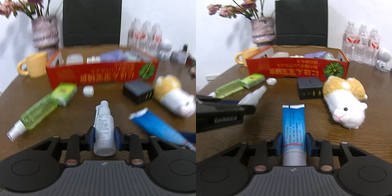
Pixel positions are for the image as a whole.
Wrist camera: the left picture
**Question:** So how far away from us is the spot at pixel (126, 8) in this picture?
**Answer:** The spot at pixel (126, 8) is at a depth of 44.7 centimetres.

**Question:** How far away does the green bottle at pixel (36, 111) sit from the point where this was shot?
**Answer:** Measured from the camera, the green bottle at pixel (36, 111) is 19.8 centimetres away.

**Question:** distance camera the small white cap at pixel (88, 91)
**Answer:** From the lens, the small white cap at pixel (88, 91) is about 27.8 centimetres away.

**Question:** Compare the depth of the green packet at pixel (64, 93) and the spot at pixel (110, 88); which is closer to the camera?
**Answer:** For the green packet at pixel (64, 93) versus the spot at pixel (110, 88), closer to the camera is the green packet at pixel (64, 93).

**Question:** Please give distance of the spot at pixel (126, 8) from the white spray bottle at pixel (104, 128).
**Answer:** Going straight from the spot at pixel (126, 8) to the white spray bottle at pixel (104, 128) covers 62.1 centimetres.

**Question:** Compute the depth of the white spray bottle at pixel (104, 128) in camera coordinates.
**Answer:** The distance from the camera to the white spray bottle at pixel (104, 128) is 13.0 centimetres.

